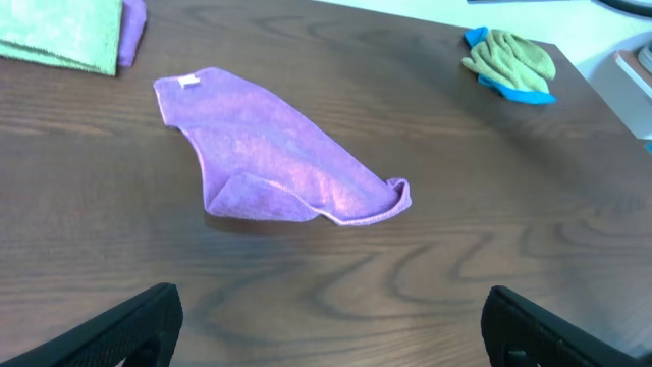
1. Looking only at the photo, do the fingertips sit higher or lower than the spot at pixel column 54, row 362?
higher
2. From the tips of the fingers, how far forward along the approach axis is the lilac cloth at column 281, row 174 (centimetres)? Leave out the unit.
28.2
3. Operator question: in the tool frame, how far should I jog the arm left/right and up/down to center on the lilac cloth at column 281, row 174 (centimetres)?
left 5.5 and down 8.9
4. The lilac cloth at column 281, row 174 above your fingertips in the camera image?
yes
